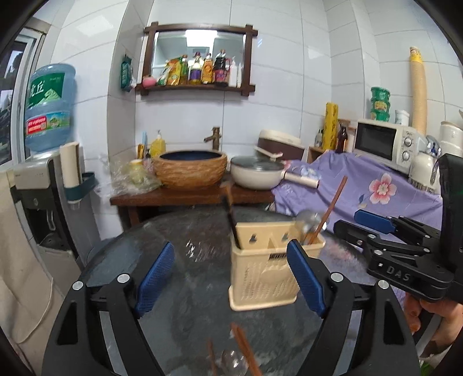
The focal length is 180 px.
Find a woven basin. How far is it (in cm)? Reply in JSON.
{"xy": [185, 170], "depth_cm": 74.9}
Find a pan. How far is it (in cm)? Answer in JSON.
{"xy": [253, 173], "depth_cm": 80.3}
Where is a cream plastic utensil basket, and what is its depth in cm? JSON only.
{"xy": [262, 278], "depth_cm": 25.0}
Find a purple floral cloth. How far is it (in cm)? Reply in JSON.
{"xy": [373, 188], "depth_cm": 68.8}
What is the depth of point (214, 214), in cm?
64.1
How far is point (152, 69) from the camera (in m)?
0.87
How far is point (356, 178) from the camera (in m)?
0.81
